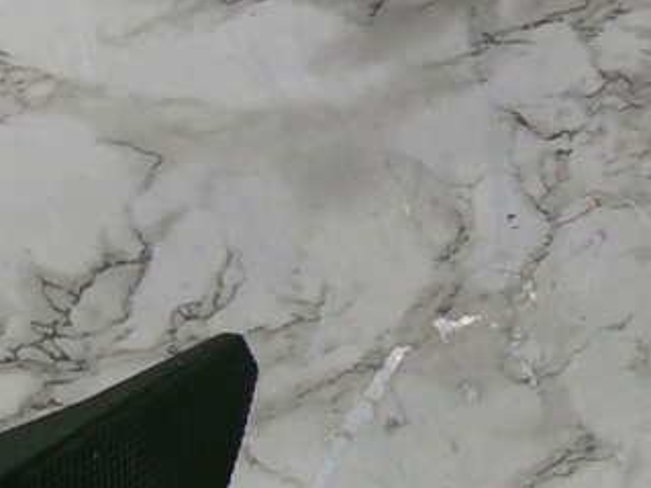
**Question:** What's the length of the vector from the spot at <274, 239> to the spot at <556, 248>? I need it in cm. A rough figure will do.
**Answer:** 10 cm.

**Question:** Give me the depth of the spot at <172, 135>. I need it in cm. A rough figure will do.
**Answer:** 28 cm.

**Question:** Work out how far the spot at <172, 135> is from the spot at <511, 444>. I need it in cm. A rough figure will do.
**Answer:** 16 cm.

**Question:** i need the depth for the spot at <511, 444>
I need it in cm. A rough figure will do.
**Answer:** 32 cm.

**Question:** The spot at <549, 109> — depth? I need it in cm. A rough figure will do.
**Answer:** 31 cm.

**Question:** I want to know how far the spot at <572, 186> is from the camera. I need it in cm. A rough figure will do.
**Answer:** 32 cm.

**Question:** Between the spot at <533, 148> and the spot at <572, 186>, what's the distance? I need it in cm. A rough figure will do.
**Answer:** 2 cm.

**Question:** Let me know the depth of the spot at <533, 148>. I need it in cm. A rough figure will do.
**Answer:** 31 cm.

